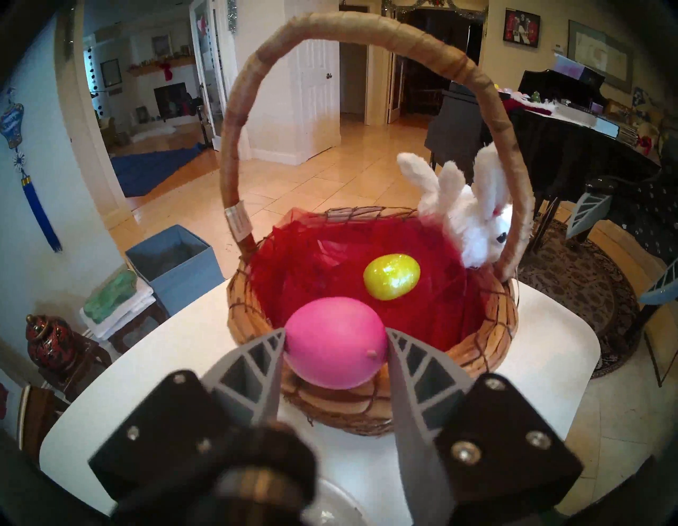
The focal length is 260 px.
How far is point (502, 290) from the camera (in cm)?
19.3
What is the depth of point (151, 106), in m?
4.037
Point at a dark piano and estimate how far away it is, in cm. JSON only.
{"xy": [572, 140], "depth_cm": 69.6}
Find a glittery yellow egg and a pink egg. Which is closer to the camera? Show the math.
Glittery yellow egg: pixel (391, 271), depth ≈ 19.1 cm
Pink egg: pixel (336, 342), depth ≈ 11.0 cm
Compare the depths: 11.0 < 19.1
Closer to the camera: pink egg
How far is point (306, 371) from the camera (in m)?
0.114
